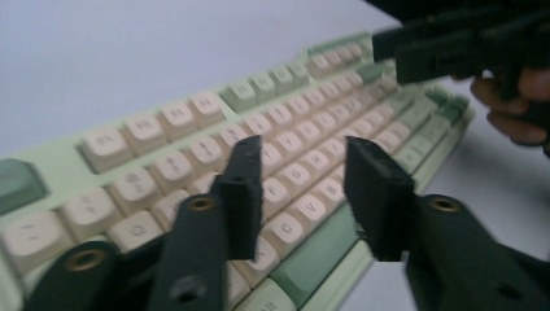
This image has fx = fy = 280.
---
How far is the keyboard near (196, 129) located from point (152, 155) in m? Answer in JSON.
{"value_m": 0.029}

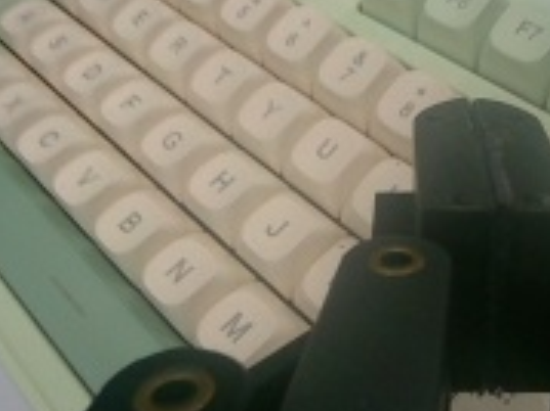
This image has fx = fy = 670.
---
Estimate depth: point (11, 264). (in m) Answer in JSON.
{"value_m": 0.162}

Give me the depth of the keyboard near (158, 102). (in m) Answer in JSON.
{"value_m": 0.169}

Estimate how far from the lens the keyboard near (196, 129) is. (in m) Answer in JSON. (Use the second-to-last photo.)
{"value_m": 0.158}

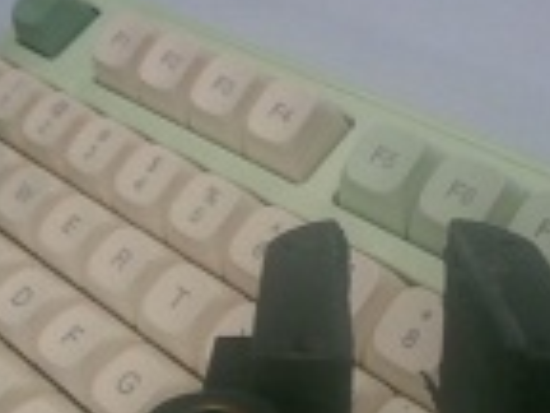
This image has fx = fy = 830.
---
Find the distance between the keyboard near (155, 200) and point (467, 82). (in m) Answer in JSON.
{"value_m": 0.097}

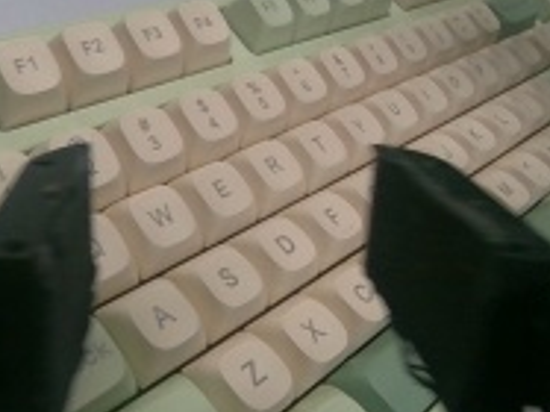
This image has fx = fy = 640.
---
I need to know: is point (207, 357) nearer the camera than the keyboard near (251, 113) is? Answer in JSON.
{"value": true}

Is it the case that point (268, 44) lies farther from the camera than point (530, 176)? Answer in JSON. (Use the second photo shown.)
{"value": true}

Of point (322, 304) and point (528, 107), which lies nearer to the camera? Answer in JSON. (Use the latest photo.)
{"value": "point (322, 304)"}

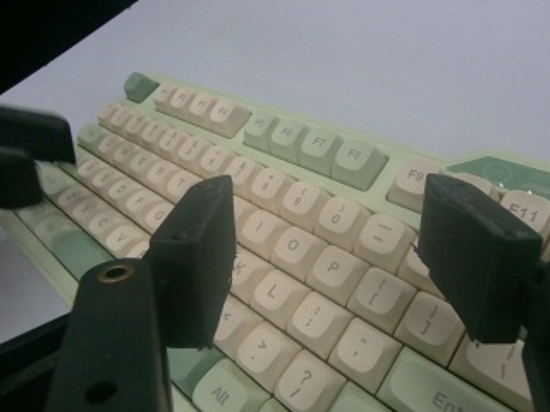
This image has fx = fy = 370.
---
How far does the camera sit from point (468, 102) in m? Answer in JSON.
{"value_m": 0.204}

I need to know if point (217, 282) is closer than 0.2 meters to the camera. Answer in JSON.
{"value": true}

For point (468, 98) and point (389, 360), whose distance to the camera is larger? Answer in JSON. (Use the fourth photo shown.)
{"value": "point (468, 98)"}

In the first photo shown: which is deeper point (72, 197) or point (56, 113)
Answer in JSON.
{"value": "point (56, 113)"}

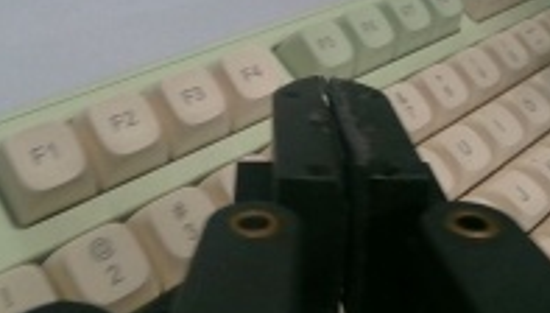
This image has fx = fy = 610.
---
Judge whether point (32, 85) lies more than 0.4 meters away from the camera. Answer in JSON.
{"value": false}

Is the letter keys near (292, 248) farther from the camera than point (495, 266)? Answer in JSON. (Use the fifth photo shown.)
{"value": true}

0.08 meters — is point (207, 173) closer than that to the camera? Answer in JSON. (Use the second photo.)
{"value": false}

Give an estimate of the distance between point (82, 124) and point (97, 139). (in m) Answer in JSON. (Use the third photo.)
{"value_m": 0.008}

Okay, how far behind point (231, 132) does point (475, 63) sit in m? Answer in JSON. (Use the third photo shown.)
{"value_m": 0.042}

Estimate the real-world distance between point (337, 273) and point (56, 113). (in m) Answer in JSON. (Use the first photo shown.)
{"value_m": 0.194}

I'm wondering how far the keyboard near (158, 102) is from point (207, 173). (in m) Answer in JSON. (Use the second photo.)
{"value_m": 0.028}

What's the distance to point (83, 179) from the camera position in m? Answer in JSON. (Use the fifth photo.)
{"value_m": 0.224}

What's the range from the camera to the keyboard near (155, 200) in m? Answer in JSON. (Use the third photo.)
{"value_m": 0.183}

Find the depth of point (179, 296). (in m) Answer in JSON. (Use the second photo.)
{"value_m": 0.138}

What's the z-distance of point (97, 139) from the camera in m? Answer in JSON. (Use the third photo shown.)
{"value_m": 0.201}

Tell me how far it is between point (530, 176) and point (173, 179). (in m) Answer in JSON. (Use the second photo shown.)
{"value_m": 0.092}

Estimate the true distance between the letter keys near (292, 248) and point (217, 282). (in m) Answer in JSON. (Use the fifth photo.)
{"value_m": 0.064}

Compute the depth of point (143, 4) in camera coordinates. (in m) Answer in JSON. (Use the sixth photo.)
{"value_m": 0.217}

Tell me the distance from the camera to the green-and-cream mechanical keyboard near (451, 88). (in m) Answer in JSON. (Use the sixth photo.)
{"value_m": 0.182}

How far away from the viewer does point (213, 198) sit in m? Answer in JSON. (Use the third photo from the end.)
{"value_m": 0.148}

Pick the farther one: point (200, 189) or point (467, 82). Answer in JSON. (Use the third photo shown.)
{"value": "point (467, 82)"}

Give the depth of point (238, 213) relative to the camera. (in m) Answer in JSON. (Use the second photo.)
{"value_m": 0.144}

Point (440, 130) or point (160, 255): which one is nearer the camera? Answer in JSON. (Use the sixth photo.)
{"value": "point (160, 255)"}

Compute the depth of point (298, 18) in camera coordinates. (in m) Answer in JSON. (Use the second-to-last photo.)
{"value_m": 0.327}

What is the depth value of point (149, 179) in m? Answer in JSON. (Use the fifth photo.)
{"value_m": 0.203}

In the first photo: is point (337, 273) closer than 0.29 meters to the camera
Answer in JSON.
{"value": true}

